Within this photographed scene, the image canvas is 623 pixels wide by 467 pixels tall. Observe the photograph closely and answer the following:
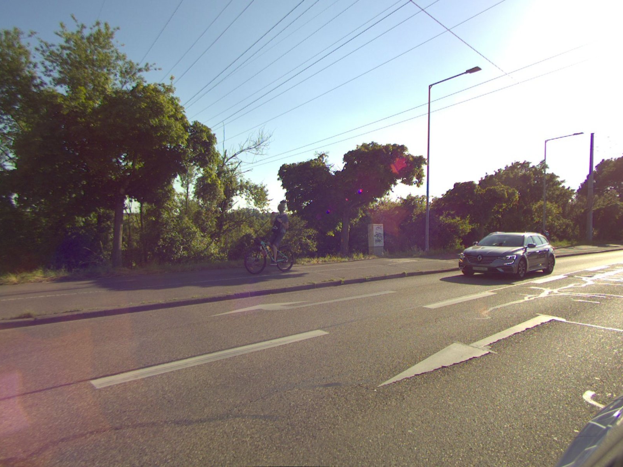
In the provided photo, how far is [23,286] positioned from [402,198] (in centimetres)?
2157

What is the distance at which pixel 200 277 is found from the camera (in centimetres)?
966

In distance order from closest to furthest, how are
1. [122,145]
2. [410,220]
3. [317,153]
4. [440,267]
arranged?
[122,145] < [440,267] < [317,153] < [410,220]

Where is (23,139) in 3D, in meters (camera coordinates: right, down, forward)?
(-6.09, -1.92, 7.82)

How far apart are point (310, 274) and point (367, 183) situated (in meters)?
6.24

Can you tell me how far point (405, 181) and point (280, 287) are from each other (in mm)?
10357

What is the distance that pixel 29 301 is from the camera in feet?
21.5

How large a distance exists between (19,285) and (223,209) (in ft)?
35.7

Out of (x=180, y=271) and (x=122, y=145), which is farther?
(x=180, y=271)

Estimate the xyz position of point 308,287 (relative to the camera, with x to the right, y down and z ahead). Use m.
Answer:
(-0.08, 1.30, 9.64)

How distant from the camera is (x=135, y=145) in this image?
8.90 metres

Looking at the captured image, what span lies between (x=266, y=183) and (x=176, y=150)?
10664mm

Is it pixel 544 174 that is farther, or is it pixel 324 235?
pixel 544 174

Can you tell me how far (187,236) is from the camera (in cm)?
1451

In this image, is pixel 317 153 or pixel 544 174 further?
pixel 544 174

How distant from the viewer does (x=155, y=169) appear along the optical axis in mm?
10111

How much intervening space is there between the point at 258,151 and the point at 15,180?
8862mm

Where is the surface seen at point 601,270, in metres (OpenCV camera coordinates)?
(10.61, 1.30, 14.80)

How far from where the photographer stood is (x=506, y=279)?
11.6 meters

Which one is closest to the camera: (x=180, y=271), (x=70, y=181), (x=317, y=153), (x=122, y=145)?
(x=70, y=181)

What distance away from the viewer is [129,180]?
9.98 metres

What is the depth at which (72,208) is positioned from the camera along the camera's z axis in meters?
10.1

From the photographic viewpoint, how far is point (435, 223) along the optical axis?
23232 millimetres
